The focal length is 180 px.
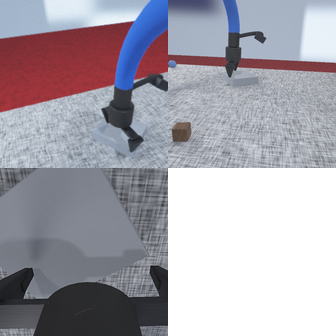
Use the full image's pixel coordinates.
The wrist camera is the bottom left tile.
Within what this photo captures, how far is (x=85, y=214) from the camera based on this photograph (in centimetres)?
14.1

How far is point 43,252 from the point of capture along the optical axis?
0.16 metres

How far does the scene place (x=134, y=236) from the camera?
149mm

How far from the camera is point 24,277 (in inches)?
5.91

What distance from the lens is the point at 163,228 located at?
176 millimetres

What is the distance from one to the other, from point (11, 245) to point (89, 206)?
0.252 feet

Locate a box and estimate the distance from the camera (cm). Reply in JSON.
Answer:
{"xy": [58, 229], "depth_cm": 14.9}

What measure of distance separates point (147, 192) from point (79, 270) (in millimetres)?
97

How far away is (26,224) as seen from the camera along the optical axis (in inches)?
5.84

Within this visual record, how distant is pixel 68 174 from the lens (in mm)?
127

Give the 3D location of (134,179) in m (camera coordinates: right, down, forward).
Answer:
(0.045, -0.065, 0.153)

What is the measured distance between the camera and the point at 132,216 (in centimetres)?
17.1

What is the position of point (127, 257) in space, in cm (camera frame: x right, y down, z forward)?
(4.0, 0.5, 16.0)
